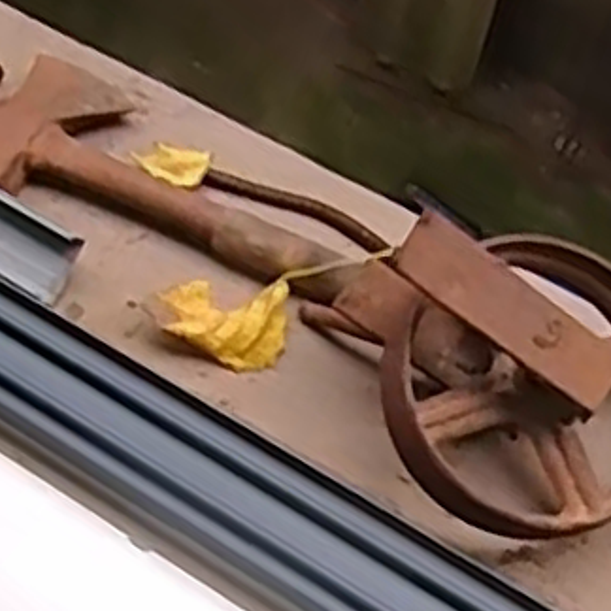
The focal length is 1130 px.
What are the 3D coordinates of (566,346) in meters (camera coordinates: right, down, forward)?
(0.144, 0.022, 0.617)

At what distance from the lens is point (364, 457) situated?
687mm

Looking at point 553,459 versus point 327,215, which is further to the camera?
point 327,215

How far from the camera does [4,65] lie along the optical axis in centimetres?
88.7

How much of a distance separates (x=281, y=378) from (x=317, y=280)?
0.223 ft

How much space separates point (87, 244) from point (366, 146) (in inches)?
68.55

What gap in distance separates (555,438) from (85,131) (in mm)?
406

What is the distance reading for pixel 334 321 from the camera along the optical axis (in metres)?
0.736

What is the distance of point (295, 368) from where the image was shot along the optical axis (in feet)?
2.398

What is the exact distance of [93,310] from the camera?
75.9 cm

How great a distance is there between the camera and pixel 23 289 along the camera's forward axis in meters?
0.750

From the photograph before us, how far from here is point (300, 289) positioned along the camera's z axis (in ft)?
2.435

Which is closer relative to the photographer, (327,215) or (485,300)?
(485,300)

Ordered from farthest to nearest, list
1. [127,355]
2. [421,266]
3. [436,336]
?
1. [127,355]
2. [436,336]
3. [421,266]

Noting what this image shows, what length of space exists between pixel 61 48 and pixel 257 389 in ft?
1.104

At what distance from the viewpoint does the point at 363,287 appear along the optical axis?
67.4cm

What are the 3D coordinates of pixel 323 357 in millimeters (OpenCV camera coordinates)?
(12, 34, 733)

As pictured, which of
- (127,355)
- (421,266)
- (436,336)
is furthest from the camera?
(127,355)

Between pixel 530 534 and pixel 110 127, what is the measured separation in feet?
1.410

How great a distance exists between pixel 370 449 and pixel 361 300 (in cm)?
9.3

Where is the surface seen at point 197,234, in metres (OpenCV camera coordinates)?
(-0.074, -0.048, 0.787)

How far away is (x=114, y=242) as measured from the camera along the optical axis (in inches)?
31.27

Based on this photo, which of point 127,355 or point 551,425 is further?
point 127,355
